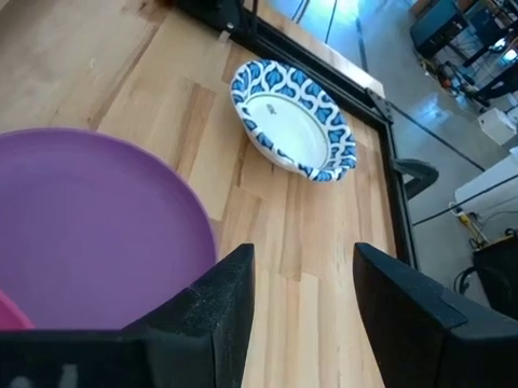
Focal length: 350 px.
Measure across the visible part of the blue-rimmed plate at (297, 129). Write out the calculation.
Physical size ≈ 17.9 cm
Edge pixels: (241, 65), (342, 176)
Apparent size = sqrt((342 - 241)^2 + (176 - 65)^2) = 150 px
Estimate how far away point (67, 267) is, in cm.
24.0
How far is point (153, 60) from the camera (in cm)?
40.1
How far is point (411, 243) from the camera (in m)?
0.474
